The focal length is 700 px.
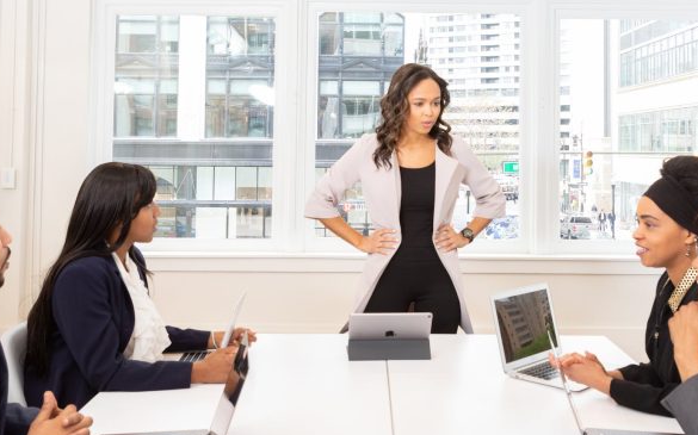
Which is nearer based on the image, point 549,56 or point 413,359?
point 413,359

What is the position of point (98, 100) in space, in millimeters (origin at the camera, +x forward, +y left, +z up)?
(3981, 1397, 654)

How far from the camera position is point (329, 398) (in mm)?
1792

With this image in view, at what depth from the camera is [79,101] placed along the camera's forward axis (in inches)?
153

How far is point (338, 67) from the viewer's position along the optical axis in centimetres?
399

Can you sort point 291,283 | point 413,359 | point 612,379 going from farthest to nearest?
point 291,283
point 413,359
point 612,379

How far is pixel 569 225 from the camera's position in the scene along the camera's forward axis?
397cm

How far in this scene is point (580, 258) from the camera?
3.81 m

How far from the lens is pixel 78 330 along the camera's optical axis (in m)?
1.82

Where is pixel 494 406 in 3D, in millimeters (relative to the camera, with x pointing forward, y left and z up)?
(1722, -360, -469)

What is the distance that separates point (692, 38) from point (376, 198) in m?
2.35

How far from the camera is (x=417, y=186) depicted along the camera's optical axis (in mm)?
2843

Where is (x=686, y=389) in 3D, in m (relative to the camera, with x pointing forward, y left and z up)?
(1.27, -0.62, -0.32)

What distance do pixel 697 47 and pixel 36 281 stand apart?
3916mm

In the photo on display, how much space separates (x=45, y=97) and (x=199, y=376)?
258cm

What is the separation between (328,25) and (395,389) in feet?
8.61

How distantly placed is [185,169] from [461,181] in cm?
178

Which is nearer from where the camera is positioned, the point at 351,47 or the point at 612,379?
the point at 612,379

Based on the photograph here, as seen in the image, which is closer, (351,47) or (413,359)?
(413,359)

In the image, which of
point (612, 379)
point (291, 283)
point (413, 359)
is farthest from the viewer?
point (291, 283)

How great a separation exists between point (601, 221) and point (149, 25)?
2803mm

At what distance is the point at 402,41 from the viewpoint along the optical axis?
13.1 feet

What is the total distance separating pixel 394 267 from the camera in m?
2.78
